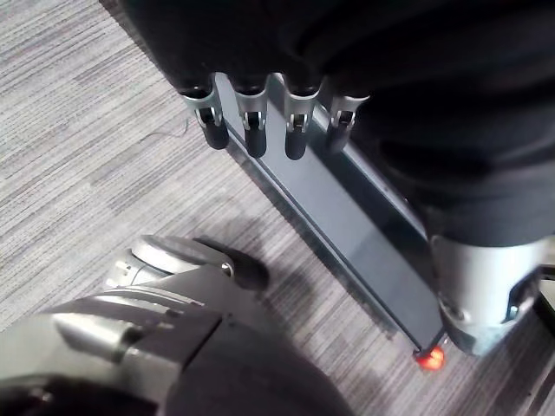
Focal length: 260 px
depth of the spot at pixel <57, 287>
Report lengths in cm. 47.3
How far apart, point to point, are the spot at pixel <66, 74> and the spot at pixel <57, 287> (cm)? 41.4
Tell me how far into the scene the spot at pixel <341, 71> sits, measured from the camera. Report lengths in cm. 6.6
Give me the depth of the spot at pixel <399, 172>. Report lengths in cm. 8.2
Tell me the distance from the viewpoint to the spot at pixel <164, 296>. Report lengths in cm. 16.5
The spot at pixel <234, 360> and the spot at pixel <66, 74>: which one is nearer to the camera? spot at pixel <234, 360>
